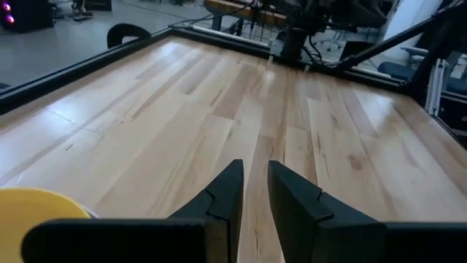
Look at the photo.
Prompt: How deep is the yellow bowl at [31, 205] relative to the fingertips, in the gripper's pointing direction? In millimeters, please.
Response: 30 millimeters.

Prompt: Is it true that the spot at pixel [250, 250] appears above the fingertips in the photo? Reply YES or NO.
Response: NO.

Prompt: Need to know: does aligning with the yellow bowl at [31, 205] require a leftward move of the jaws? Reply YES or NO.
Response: YES.

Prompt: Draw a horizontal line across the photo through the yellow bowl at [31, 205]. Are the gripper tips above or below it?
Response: Above.

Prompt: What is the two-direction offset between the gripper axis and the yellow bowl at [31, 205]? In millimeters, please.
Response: 143 millimeters left, then 41 millimeters down.

